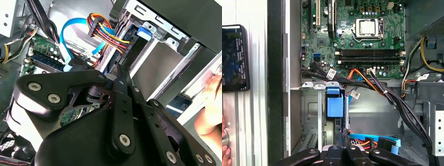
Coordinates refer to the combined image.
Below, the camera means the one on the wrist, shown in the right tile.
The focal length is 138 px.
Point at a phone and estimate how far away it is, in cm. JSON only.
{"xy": [234, 57], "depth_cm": 33.4}
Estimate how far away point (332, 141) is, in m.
0.191
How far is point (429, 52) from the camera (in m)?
0.333
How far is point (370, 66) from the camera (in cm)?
31.9
